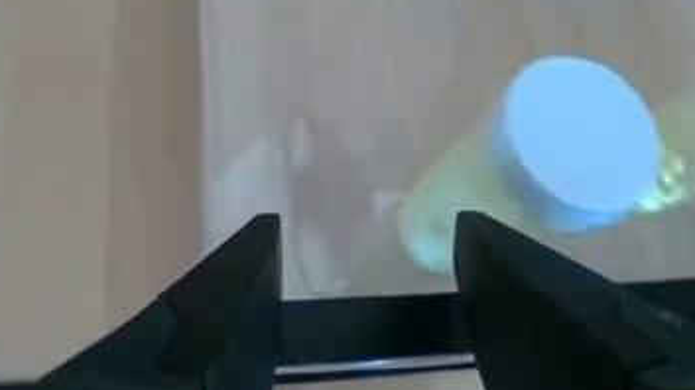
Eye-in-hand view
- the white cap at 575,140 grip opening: 27 mm
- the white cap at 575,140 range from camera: 100 mm
